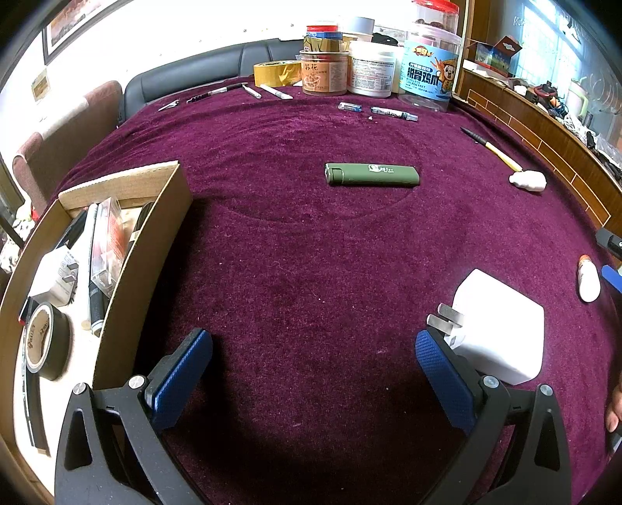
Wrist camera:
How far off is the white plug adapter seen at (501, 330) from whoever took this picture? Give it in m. 0.084 metres
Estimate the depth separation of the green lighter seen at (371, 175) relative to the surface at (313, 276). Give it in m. 0.042 metres
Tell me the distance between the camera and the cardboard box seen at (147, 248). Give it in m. 0.111 metres
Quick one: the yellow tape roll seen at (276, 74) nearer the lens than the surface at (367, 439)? no
